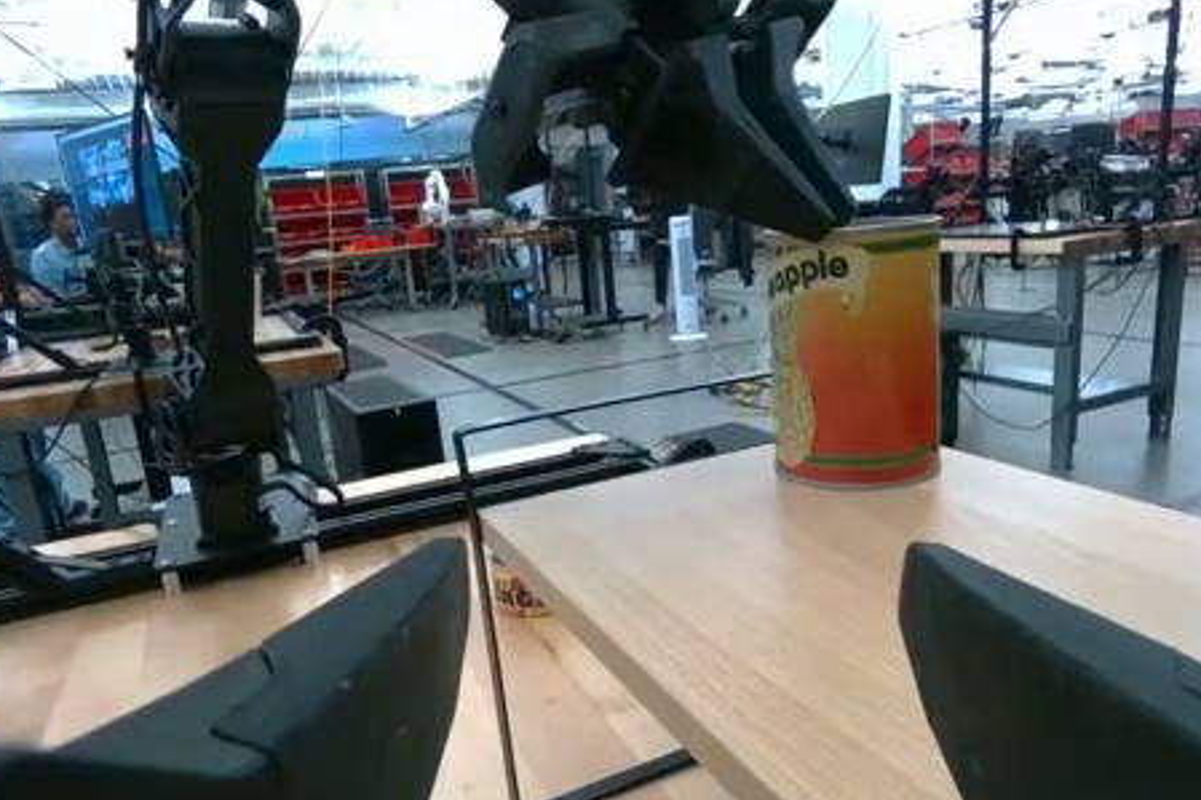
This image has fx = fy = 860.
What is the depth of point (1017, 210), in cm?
413.8
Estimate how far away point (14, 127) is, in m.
3.854
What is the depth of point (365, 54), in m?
5.064
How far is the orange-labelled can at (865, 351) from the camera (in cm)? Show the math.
True size ≈ 6.4 cm
Endpoints: (771, 351), (937, 351)
Apparent size = 937 - 771 = 166 px
Depth = focal length × true size / apparent size = 860 × 6.4 / 166 = 33.2 cm
